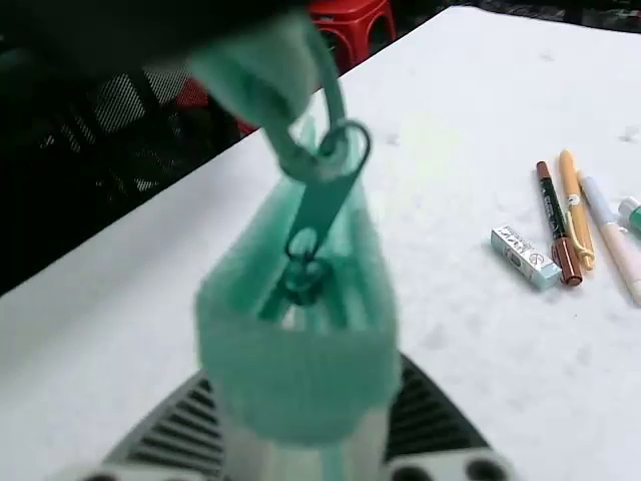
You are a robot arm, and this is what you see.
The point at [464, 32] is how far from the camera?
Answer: 0.600 m
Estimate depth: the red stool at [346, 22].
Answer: 1.586 m
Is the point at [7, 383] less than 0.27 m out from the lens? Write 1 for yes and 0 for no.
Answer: 0
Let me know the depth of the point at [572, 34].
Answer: 0.544 m
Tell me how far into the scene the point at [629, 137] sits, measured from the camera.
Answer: 0.408 m
